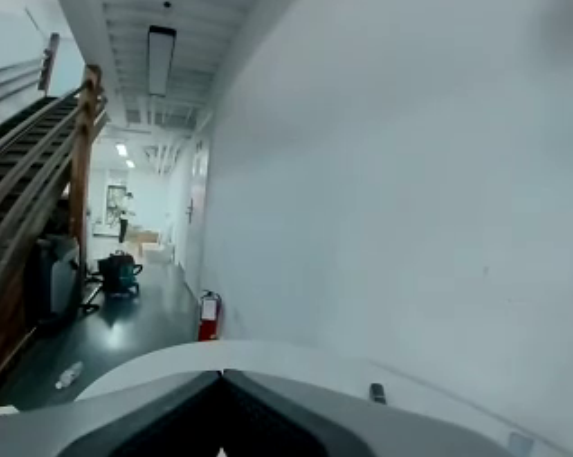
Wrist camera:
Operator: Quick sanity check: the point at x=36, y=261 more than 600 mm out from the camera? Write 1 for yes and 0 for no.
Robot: 1
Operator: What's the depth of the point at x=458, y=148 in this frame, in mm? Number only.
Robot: 511
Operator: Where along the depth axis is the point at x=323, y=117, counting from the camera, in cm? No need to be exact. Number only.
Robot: 94
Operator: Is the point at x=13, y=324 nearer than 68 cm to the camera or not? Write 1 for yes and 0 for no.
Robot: 0
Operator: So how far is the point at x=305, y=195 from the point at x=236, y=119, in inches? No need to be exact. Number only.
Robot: 47
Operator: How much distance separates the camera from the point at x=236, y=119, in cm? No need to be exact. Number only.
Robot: 192
